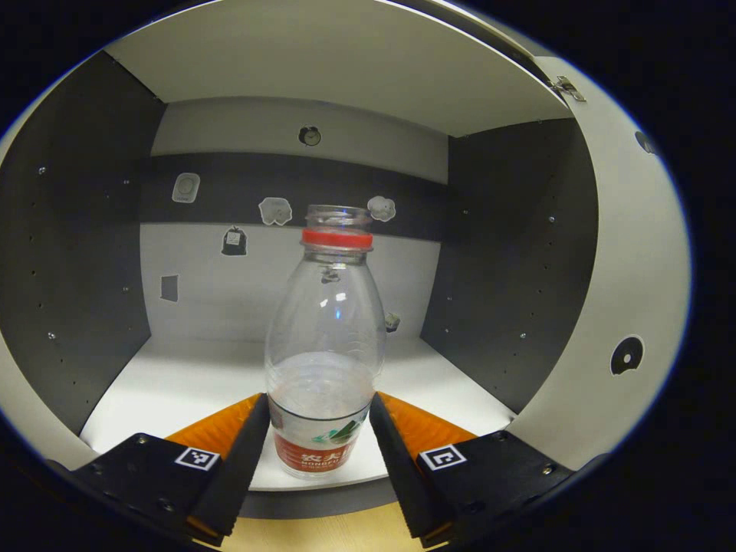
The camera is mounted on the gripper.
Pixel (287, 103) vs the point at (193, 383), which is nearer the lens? Should be the point at (193, 383).
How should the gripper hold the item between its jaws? Squeeze it gently, since thin clear plastic can easily crumple, and keep it upright because it has no cap on.
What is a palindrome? It is a word or phrase that reads the same forwards and backwards, such as "level".
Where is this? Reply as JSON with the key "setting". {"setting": "open cabinet with a white floor and dark side walls"}
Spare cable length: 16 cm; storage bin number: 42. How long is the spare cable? 16 cm
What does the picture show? A two-jawed gripper is at a clear plastic bottle with a red ring and a red and white label, in front of an open cabinet with stickers inside.
